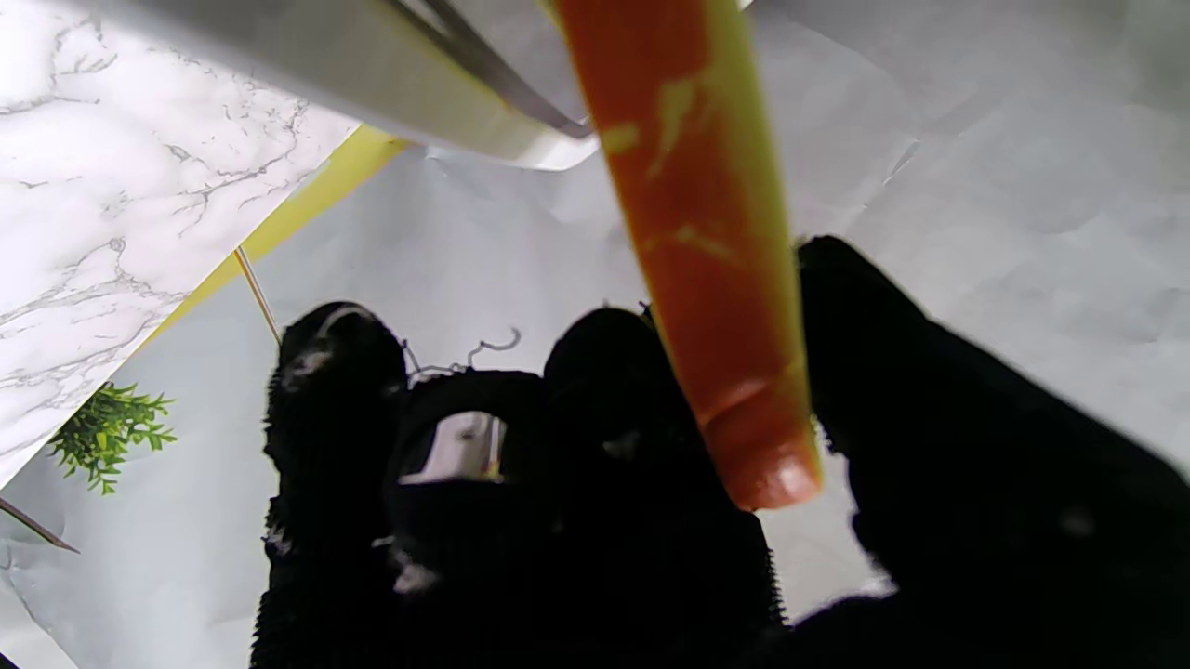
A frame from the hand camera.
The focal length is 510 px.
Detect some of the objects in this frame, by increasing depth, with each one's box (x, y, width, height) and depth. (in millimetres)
white marble board: [0, 0, 358, 487]; 251 mm
green artificial plant: [49, 382, 128, 113]; 525 mm
yellow strip: [146, 125, 261, 218]; 600 mm

